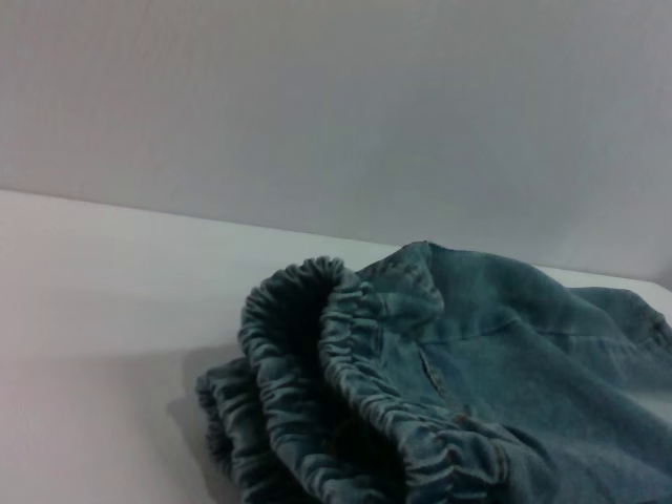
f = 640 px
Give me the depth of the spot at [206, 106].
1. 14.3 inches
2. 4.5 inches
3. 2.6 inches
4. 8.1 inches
1
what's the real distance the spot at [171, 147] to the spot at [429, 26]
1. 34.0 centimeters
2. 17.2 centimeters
2
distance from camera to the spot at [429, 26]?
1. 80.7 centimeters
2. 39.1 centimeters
2
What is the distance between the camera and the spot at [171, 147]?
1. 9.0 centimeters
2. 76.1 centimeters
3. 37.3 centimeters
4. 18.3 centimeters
3
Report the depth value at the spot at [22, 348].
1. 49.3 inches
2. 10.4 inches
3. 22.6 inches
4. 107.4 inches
2
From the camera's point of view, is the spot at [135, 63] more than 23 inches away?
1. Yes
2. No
2
